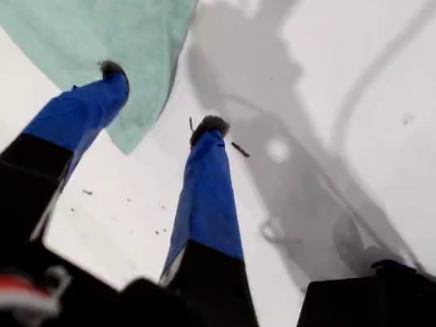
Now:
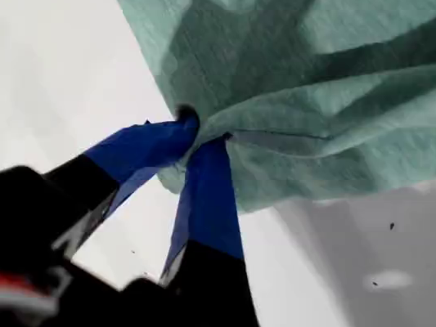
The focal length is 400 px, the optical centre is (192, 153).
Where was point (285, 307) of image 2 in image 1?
[130, 151]
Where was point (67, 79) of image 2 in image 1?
out of view
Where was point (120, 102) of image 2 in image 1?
[13, 65]
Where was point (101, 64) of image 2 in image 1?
out of view
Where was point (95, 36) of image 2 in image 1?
out of view
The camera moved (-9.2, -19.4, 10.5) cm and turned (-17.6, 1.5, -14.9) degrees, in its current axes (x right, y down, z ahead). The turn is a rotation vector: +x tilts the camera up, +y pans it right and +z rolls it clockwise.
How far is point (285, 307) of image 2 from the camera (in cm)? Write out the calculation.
Match in image 1: (130, 151)
Lens distortion: small
Without the rotation = (130, 151) rotated by (17.6, -1.5, 14.9) degrees = (135, 6)
Disparity in y = 6 - 307 = -301 px
Pixels from centre = 6 - 153 = -147 px
Depth = (focal length × move down - pixels from centre × move ahead) / disparity = (400 × (-19.4) - (-147) × 10.5) / (-301) = (-7760 - (-1543.5)) / (-301) = -6216.5 / (-301) = 20.7 cm
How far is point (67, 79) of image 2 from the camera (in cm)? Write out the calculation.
Match in image 1: out of view, so can't triangulate
Depth ≈ 21.5 cm
